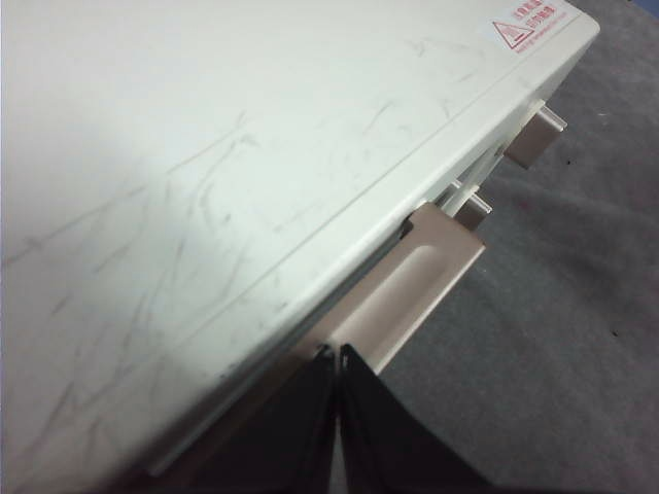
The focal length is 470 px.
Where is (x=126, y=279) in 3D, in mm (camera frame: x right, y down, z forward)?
(-53, 8, 118)

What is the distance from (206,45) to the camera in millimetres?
166

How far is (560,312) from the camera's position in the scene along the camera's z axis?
0.390 meters

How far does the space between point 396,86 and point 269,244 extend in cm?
8.4

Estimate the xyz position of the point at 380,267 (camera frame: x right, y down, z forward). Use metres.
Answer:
(0.014, 0.006, 0.151)

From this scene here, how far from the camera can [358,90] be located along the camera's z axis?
6.67 inches

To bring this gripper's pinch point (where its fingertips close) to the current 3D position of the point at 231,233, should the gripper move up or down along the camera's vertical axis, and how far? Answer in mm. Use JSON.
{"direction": "up", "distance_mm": 34}

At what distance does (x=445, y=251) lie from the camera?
158 millimetres

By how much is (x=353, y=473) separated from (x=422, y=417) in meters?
0.244

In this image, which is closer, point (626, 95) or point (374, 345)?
point (374, 345)

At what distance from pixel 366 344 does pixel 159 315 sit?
0.188 ft

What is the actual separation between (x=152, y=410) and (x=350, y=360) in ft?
0.150

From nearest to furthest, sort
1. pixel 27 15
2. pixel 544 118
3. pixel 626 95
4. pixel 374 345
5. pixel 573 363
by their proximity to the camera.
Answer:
pixel 374 345 → pixel 27 15 → pixel 544 118 → pixel 573 363 → pixel 626 95

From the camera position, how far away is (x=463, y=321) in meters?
0.368

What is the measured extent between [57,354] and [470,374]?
11.70 inches

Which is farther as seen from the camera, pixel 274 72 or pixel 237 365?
pixel 274 72

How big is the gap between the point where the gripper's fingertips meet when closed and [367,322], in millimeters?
20

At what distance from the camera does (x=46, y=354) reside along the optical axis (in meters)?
0.106

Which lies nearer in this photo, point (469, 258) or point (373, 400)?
point (373, 400)

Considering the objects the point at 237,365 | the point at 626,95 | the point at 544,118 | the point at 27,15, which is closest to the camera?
the point at 237,365

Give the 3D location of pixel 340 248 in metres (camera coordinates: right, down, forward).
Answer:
(0.001, 0.000, 0.135)

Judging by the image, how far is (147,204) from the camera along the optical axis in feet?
0.426

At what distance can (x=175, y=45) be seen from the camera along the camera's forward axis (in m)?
0.163

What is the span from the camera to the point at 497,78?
189mm

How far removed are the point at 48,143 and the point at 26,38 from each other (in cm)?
4.7

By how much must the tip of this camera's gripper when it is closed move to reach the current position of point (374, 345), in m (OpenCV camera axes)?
(0.010, -0.001, 0.013)

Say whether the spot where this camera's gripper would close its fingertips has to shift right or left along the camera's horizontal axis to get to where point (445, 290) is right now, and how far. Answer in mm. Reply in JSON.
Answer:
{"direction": "right", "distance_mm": 34}
